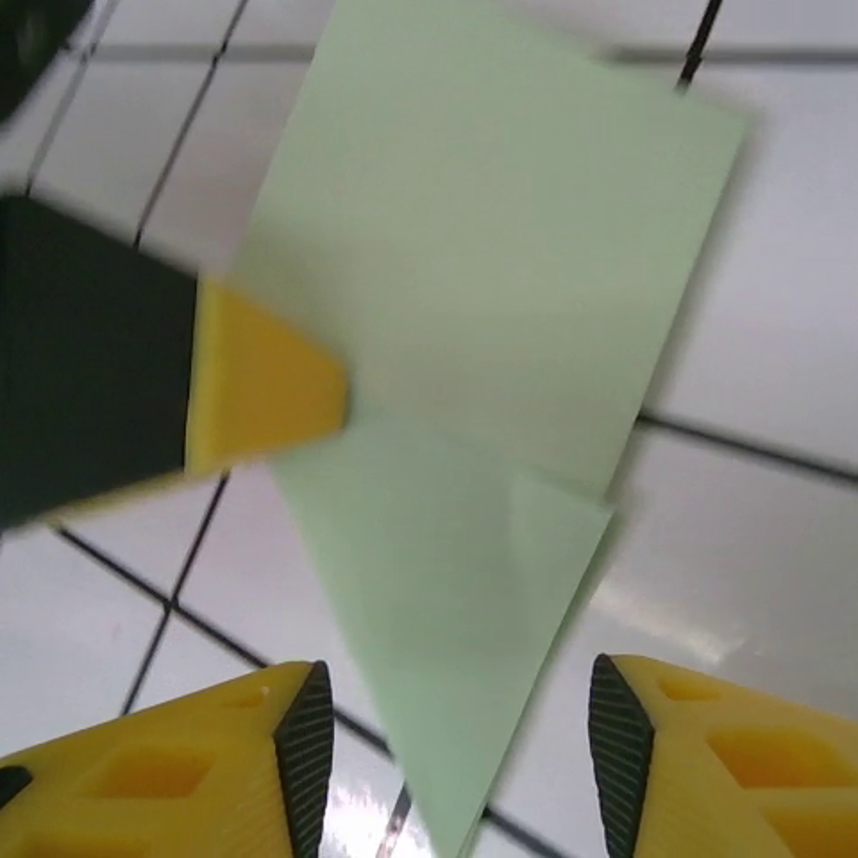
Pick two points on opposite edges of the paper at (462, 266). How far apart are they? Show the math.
Physical span ≈ 11.6 cm
Opposite edges: (404, 410), (556, 38)
Span in the image = √((556 - 404)² + (410 - 38)²) = 402 px
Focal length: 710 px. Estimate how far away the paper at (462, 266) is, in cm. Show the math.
Depth = focal length × physical span / span in the image = 710 × 11.6 / 402 = 20.5 cm
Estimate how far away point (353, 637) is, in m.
0.191
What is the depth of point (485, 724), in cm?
16.4
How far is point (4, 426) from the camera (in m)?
0.112
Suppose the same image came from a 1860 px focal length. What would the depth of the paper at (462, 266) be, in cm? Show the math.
Depth = focal length × physical span / span in the image = 1860 × 11.6 / 402 = 53.7 cm
